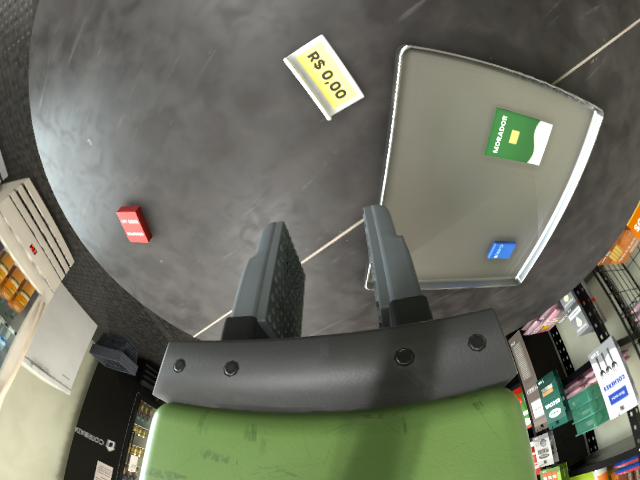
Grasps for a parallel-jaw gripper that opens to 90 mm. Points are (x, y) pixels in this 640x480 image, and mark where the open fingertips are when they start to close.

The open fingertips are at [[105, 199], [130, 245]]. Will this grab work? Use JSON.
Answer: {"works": false, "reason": "misses"}

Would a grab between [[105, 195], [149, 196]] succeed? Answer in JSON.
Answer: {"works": false, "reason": "misses"}

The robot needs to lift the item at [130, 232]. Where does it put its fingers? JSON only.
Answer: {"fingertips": [[124, 197], [148, 245]]}

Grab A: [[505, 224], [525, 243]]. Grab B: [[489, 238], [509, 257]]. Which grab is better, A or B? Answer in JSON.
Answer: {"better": "B", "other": "misses"}

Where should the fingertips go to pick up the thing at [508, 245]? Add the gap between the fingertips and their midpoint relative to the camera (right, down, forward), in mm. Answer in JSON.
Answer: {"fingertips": [[487, 236], [513, 257]], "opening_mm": 79, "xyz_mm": [255, 10, 333]}

